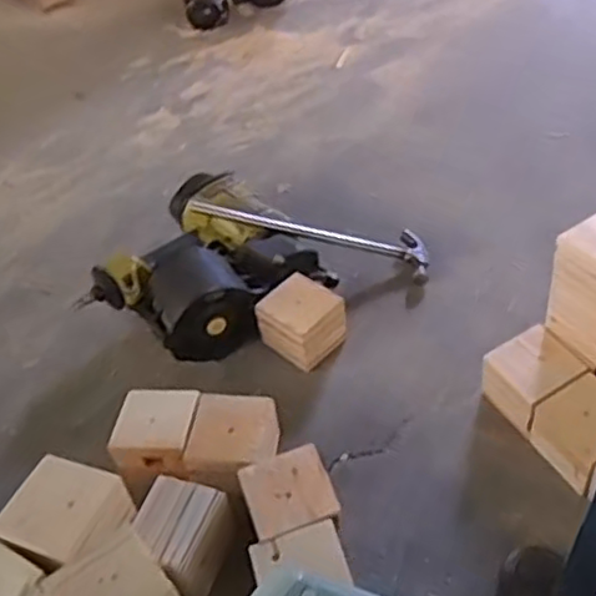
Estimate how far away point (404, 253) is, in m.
1.164
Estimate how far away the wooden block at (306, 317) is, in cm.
108.8
